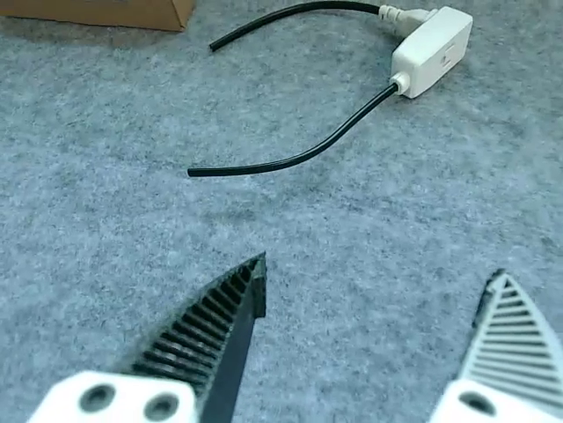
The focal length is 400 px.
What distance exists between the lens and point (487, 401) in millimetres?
71

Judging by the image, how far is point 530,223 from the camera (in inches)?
8.75

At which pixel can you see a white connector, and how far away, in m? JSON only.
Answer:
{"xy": [431, 48], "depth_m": 0.252}

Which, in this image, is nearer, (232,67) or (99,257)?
(99,257)

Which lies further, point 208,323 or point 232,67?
point 232,67

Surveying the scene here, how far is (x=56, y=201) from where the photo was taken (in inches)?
10.46

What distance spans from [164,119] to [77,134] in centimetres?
6.6

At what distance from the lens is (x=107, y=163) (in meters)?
0.28

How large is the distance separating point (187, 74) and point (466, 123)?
206mm

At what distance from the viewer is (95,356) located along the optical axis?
0.21 metres

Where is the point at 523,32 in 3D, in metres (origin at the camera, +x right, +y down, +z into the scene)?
(0.176, -0.133, 0.291)

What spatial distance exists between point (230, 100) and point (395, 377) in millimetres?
210

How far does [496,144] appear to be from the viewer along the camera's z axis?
24.8 cm

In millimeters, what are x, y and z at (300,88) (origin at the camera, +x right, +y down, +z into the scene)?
(12, -91, 288)

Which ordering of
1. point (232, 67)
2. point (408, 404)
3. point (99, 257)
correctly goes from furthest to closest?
point (232, 67) > point (99, 257) > point (408, 404)

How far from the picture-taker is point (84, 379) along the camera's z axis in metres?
0.08

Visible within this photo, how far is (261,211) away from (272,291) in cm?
5.3

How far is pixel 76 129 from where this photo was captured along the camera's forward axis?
0.30m
